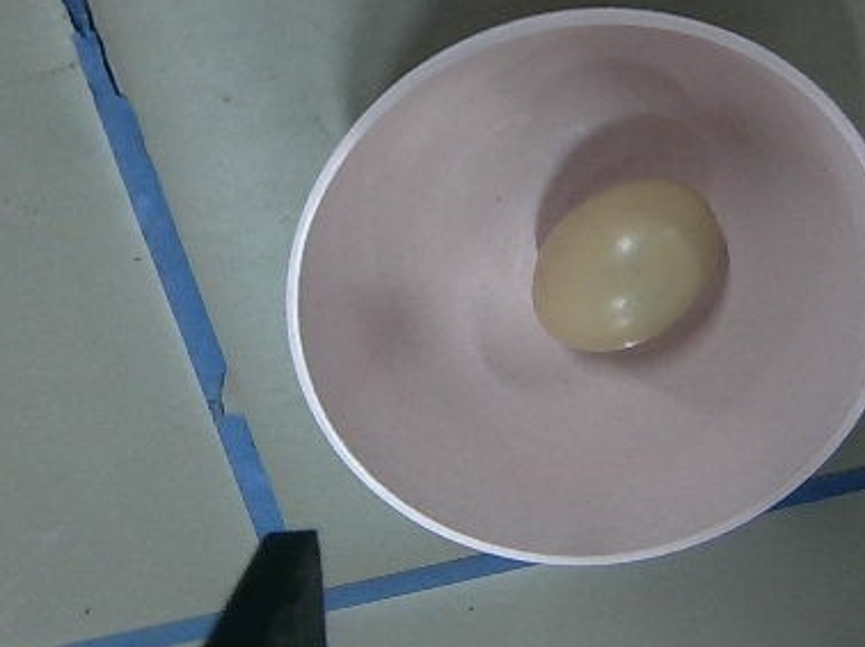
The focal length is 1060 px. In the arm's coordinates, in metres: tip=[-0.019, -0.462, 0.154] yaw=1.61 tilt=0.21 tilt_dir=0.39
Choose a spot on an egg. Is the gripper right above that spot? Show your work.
Egg: pixel (632, 257)
Spot straight below the gripper: (565, 229)
Offset right in the image ≈ 0.018 m
Offset up in the image ≈ -0.006 m
Image right, in the arm's axes = (cos(yaw), sin(yaw)) = (cos(1.61), sin(1.61)) = (-0.039, 0.999)
Image up, in the arm's axes = (-sin(yaw), cos(yaw)) = (-0.999, -0.039)
Move = offset right · image right + offset up · image up = 0.018 · (-0.039, 0.999) + (-0.006) · (-0.999, -0.039) = (0.005, 0.018) m
Goal = tip + move = (-0.019, -0.462) + (0.005, 0.018) = (-0.014, -0.444) m
Distance to move = √(0.005² + 0.018²) = 0.019 m
Lined up (within 0.02 m)? 0.019 < 0.02, so yes
